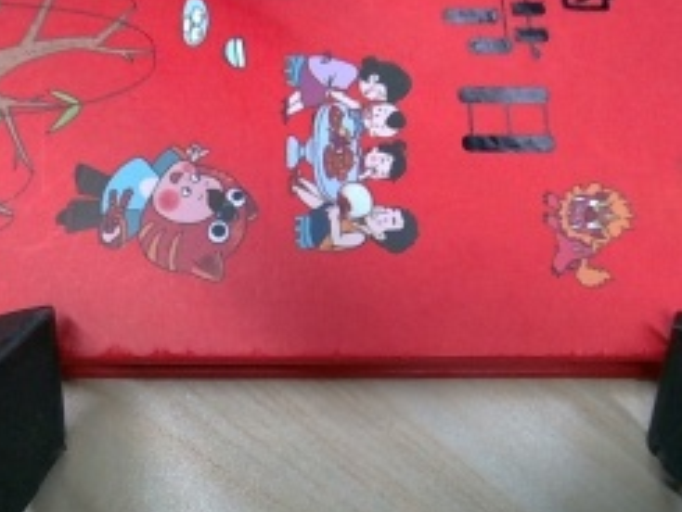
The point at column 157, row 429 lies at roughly 0.093 m from the camera.
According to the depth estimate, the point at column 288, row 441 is 0.094 m from the camera.
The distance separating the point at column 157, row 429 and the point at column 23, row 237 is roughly 0.036 m.
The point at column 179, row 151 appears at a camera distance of 0.092 m.
